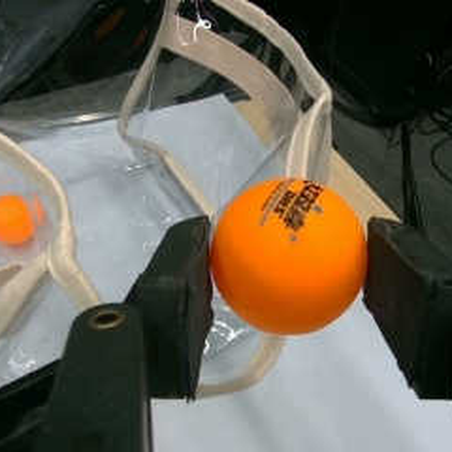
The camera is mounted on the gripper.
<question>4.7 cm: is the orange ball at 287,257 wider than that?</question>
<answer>No</answer>
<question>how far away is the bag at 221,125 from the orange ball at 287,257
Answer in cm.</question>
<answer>~40.6 cm</answer>
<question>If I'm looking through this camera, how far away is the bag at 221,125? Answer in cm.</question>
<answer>About 46.9 cm from the camera.</answer>
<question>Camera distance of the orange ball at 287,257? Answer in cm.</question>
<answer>The orange ball at 287,257 sits about 8.4 cm away.</answer>
